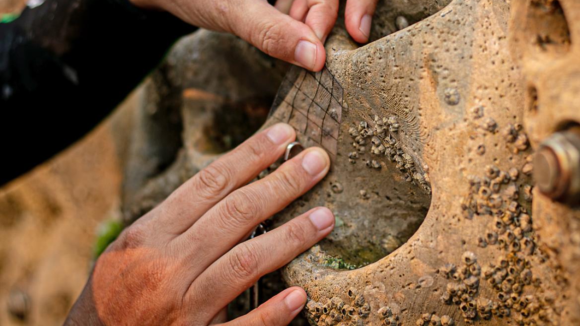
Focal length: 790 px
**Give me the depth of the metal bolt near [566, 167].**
Estimated at 0.387 meters.

